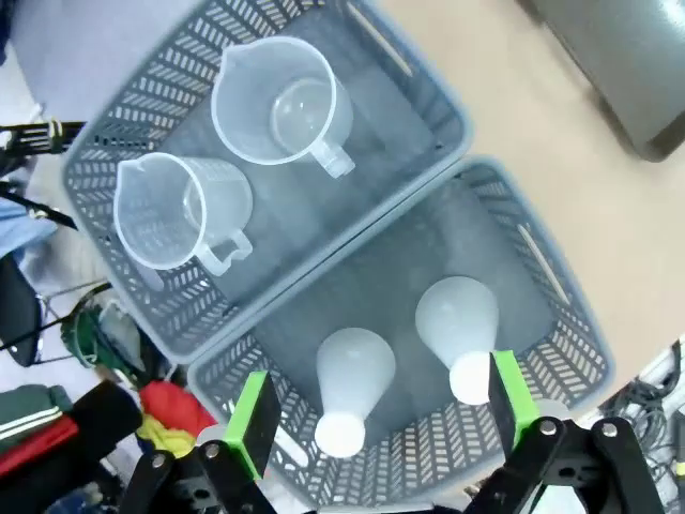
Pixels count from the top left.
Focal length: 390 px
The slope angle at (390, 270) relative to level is 1°.
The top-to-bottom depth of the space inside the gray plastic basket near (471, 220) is 12.1 cm.
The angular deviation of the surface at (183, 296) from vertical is 1°.
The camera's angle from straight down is 16°.
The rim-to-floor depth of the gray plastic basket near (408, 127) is 12.2 cm.
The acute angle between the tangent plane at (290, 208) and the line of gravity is 87°.
